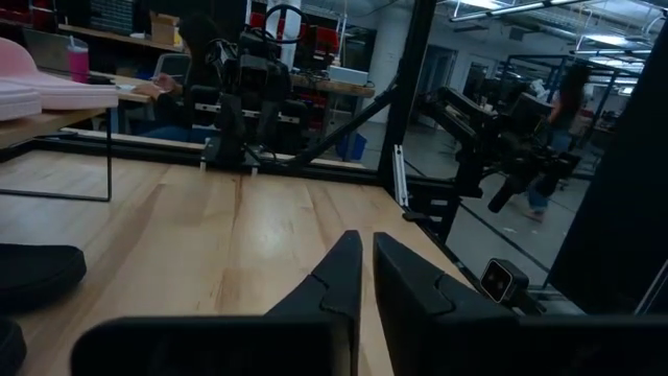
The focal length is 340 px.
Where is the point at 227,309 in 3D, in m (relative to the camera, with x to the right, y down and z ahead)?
(-0.113, 0.123, 0.348)

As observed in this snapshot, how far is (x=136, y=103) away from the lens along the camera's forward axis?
85.16 inches

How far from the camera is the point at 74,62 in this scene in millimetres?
1824

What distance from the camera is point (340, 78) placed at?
2.603m

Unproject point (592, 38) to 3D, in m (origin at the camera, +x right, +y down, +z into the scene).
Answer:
(3.537, -2.109, 4.619)

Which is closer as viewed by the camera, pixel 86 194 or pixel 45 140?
pixel 86 194

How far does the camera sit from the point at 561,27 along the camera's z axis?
467.9 cm

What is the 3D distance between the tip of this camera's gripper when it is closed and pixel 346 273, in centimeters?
3.5

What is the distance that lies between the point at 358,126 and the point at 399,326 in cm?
72.1

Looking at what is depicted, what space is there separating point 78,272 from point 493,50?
18.405 feet

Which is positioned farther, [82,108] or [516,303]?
[516,303]

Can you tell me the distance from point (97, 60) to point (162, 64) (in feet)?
5.881

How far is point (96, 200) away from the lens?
1.667ft

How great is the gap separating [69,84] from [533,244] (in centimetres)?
334.8

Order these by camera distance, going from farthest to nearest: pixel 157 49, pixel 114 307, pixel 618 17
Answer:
pixel 618 17, pixel 157 49, pixel 114 307

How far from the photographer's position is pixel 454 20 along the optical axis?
15.888 ft

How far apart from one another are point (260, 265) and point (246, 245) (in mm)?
50

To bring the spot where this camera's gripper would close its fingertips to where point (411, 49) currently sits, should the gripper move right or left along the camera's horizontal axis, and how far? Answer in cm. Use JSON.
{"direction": "right", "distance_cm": 14.9}

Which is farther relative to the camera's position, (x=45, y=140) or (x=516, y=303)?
(x=45, y=140)

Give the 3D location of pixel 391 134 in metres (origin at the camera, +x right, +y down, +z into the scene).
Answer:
(0.127, -0.129, 0.772)

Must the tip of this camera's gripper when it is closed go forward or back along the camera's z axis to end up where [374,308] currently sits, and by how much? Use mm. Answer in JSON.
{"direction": "forward", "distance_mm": 286}

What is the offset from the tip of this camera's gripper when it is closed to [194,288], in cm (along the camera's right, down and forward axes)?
(-16.5, 8.8, 25.8)

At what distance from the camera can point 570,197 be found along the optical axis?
13.881 feet

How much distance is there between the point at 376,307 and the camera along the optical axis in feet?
1.304

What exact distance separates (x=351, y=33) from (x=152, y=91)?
350.2 cm

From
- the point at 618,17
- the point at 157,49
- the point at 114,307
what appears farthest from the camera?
the point at 618,17

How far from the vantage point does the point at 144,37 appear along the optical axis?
3893mm
